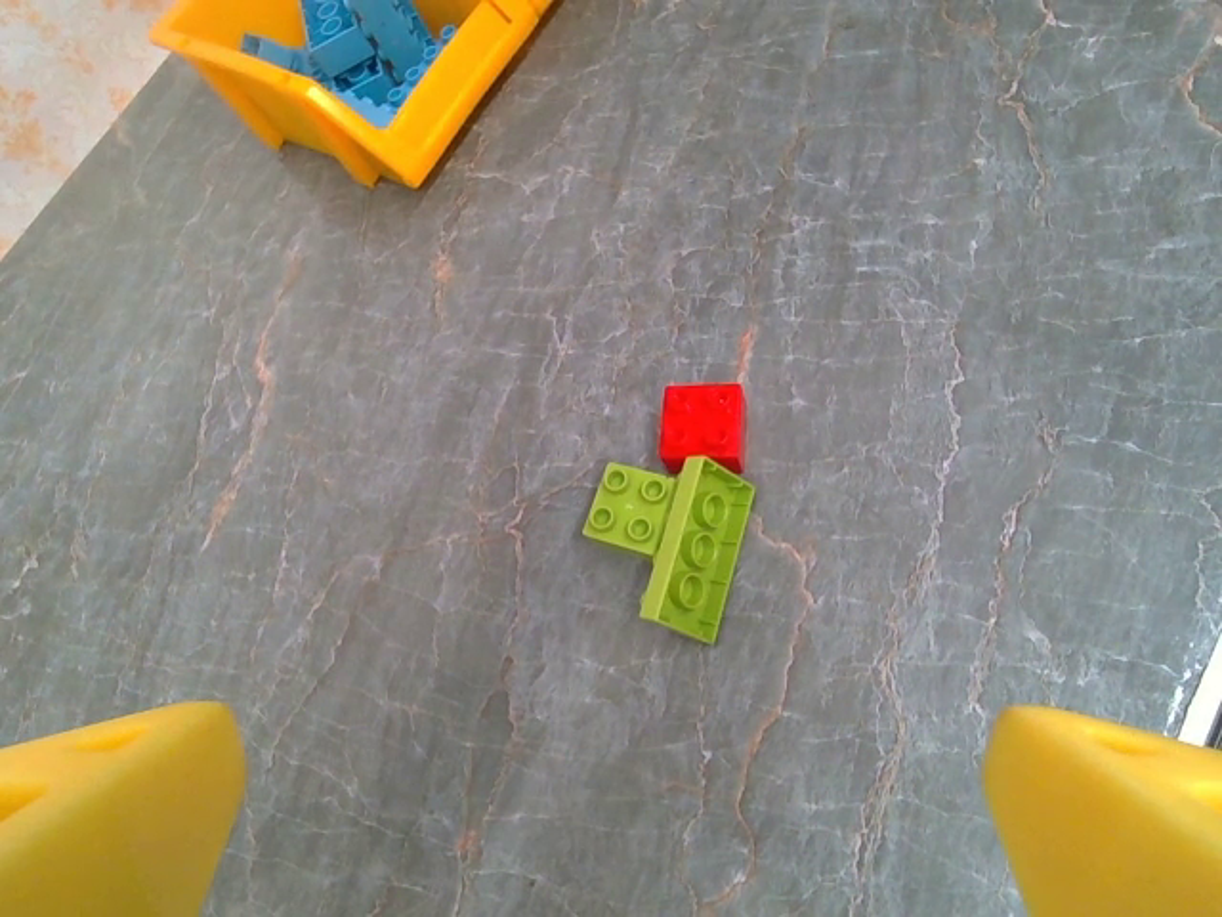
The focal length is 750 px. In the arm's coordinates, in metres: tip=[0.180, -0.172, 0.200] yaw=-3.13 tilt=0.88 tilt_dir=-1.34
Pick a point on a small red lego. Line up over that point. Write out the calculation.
Small red lego: at (703, 425)
Spot straight below the gripper: (760, 764)
Error right in the picture ~ -0.009 m
Error up in the picture ~ 0.124 m
Picture right, in the arm's axes = (cos(yaw), sin(yaw)) = (cos(-3.13), sin(-3.13)) = (-1.000, -0.012)
Picture up, in the arm's axes = (-sin(yaw), cos(yaw)) = (0.012, -1.000)
Move = error right * picture right + error up * picture up = -0.009 * (-1.000, -0.012) + 0.124 * (0.012, -1.000) = (0.010, -0.124) m
New position = tip + move = (0.180, -0.172) + (0.010, -0.124) = (0.190, -0.296) m
Distance to move = sqrt(0.010**2 + (-0.124)**2) = 0.124 m
Already lined up (within 0.02 m)? 0.124 >= 0.02, so no
